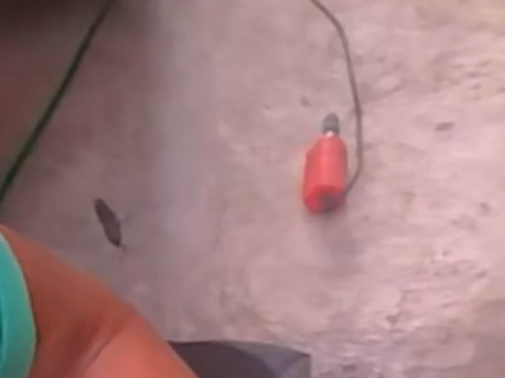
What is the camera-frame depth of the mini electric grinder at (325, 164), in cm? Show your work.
Edges: (332, 114), (321, 214)
Physical size parallel to the image plane: about 11.3 cm
Apparent size = sqrt((332 - 321)^2 + (214 - 114)^2) = 101 px
Focal length: about 930 px
Depth = focal length * physical size / apparent size = 930 * 11.3 / 101 = 104.0 cm
